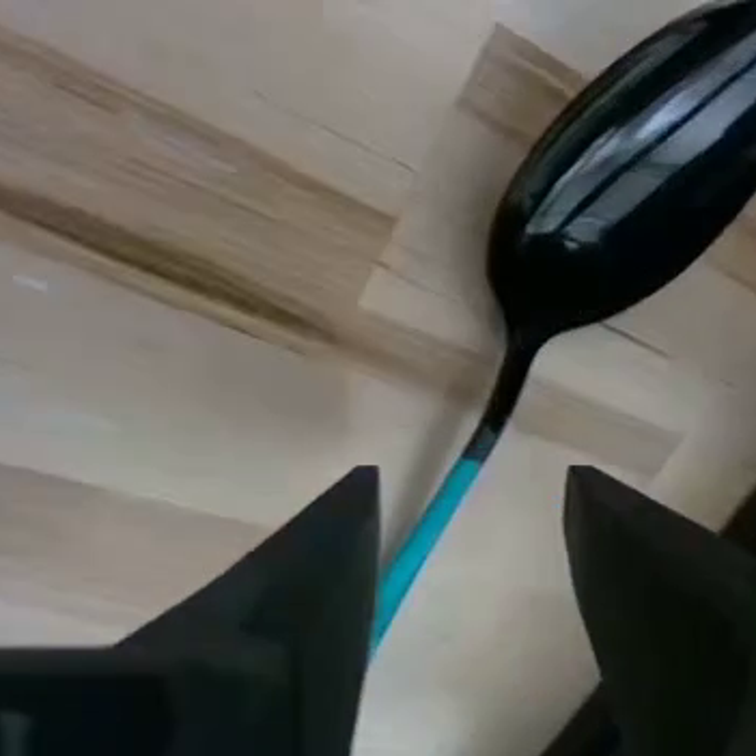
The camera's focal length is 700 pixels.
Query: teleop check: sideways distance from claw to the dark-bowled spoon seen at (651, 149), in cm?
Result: Right 1.7 centimetres
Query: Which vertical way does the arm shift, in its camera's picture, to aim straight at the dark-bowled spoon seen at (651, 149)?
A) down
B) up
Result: B
